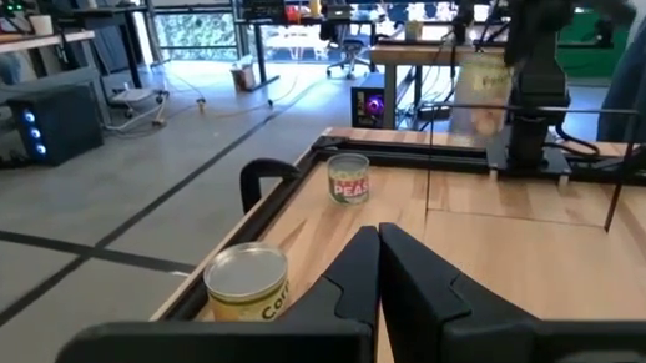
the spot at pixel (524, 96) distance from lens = 59.5 cm.
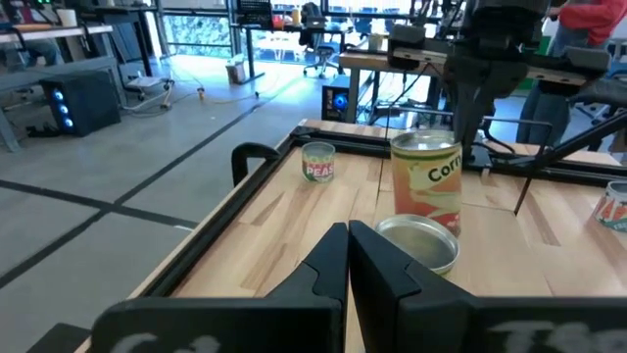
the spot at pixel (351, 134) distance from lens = 77.4 cm.
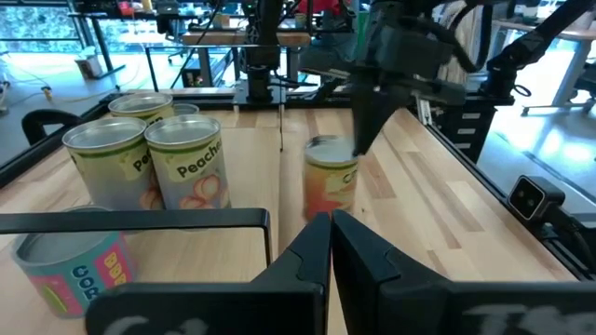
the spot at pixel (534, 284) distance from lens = 3.5 cm.
